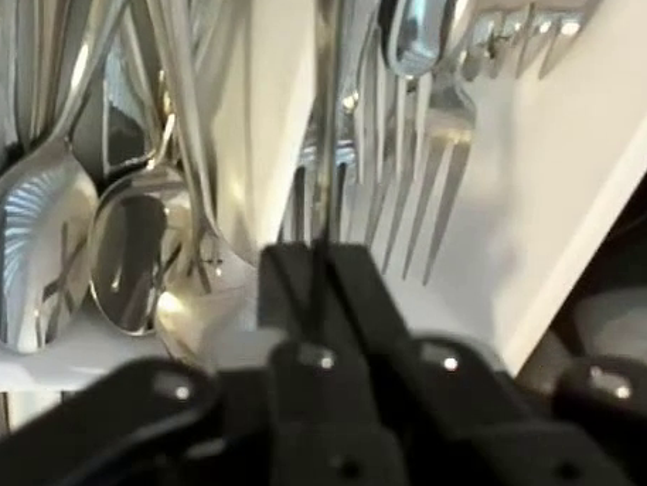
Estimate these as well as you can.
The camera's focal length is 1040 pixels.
The spot at pixel (126, 43) sits 0.262 metres from the camera.
A straight line from the spot at pixel (264, 44) to the spot at pixel (126, 43) would be 0.035 metres long.
In camera coordinates, the spot at pixel (142, 169) has a depth of 0.289 metres.
The camera sees the spot at pixel (326, 422) at a depth of 0.110 metres.
The real-world distance between the spot at pixel (0, 14) and the spot at pixel (326, 422) is approximately 0.171 metres.
Between the spot at pixel (264, 44) and the spot at pixel (547, 92), the nearer to the camera turns out to be the spot at pixel (264, 44).
In this image, the depth of the spot at pixel (0, 14) is roughly 0.243 metres.
The image puts the spot at pixel (568, 33) at a depth of 0.293 metres.
